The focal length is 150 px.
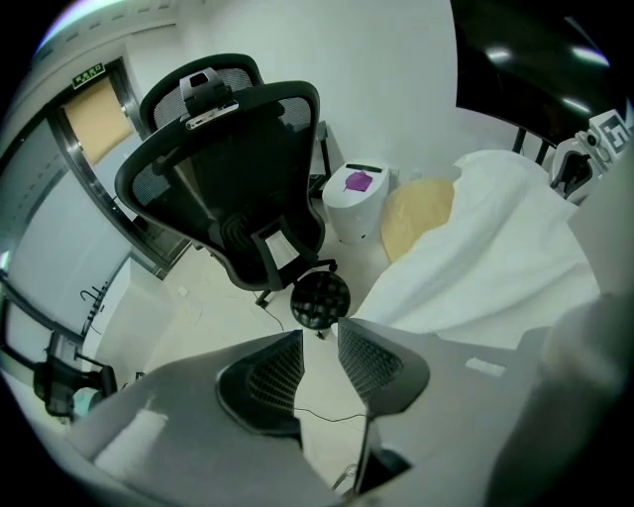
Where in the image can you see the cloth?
[495,267]

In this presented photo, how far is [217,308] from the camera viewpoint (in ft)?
3.558

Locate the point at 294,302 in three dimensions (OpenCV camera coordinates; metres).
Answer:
(-0.136, 0.298, 0.799)

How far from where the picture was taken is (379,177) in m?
0.945

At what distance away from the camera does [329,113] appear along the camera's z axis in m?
0.973

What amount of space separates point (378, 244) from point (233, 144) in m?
1.160

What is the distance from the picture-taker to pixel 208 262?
1.409 m

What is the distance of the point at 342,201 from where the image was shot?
0.904 metres

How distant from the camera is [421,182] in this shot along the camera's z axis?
1.467 ft

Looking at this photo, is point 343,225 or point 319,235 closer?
point 319,235

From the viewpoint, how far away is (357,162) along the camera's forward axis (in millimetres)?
1102

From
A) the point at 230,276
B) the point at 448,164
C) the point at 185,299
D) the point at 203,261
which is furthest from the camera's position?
the point at 203,261

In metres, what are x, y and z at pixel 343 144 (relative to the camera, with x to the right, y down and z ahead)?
(0.211, -0.927, 1.149)

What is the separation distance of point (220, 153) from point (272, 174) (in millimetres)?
155

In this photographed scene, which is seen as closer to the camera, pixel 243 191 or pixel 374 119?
pixel 243 191

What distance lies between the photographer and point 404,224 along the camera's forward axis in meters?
0.354

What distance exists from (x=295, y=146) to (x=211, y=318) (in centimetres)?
139.8

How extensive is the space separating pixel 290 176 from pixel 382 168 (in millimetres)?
876
